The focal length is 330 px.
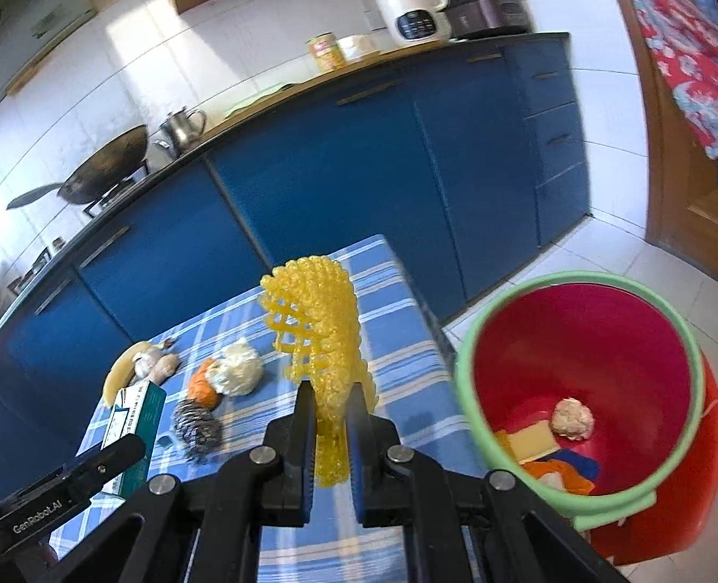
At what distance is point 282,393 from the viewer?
11.91 inches

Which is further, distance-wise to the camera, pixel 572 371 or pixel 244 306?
pixel 244 306

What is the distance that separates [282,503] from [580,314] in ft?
1.221

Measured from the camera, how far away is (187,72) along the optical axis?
2.668 ft

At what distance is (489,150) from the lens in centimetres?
81.2

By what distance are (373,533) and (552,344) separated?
0.305m

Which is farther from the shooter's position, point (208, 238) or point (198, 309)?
point (198, 309)

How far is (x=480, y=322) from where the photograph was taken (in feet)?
0.949

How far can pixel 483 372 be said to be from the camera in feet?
0.992

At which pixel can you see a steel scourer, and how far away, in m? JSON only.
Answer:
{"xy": [195, 427], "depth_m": 0.258}

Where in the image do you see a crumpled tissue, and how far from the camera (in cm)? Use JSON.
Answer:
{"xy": [239, 370], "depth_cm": 29.9}

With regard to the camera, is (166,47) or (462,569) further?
(166,47)

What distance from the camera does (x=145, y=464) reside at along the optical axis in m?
0.160

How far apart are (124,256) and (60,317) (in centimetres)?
24.7

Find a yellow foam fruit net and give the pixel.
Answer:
(320, 327)

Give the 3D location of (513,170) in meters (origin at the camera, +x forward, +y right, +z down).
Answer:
(0.876, 0.475, -0.370)

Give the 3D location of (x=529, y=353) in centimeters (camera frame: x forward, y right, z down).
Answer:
(35.7, 21.0, 7.3)

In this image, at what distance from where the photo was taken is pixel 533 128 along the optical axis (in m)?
0.843

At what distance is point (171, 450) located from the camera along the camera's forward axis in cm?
28.5

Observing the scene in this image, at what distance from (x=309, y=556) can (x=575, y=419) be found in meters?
0.388
